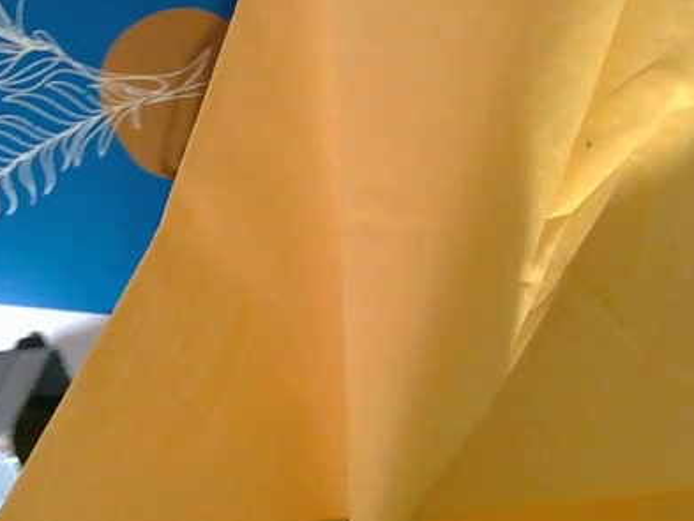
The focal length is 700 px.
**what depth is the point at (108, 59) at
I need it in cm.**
Looks like 63.5 centimetres.

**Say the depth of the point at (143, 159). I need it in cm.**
67.1 centimetres or so.

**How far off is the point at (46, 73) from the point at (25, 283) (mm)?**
Estimated: 189 millimetres.

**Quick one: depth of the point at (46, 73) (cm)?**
Maybe 61.2 centimetres.

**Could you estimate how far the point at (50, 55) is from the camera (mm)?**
The point at (50, 55) sits about 610 millimetres away.

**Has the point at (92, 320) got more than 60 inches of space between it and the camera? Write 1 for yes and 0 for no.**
0

